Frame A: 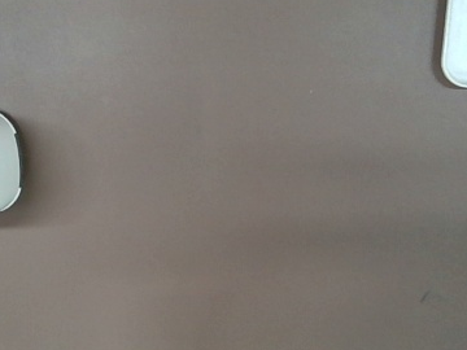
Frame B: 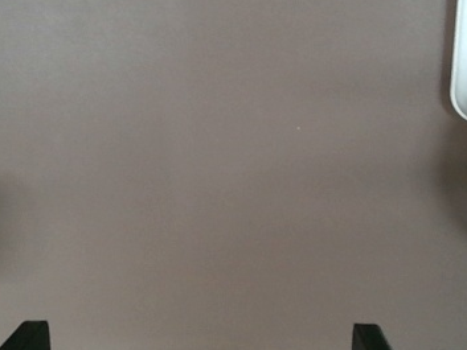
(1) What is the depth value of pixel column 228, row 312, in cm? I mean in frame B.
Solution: approximately 59.1 cm
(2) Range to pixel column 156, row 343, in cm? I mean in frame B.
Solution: approximately 60.3 cm
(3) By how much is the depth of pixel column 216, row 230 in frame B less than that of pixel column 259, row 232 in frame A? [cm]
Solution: 10.6 cm
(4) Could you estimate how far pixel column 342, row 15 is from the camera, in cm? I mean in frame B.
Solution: approximately 50.6 cm
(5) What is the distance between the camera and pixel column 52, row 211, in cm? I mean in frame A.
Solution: approximately 64.3 cm
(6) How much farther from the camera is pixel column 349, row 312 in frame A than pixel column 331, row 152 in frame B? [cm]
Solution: 15.9 cm
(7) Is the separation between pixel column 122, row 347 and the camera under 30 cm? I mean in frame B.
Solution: no
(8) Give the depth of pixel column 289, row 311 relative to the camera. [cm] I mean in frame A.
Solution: approximately 69.4 cm
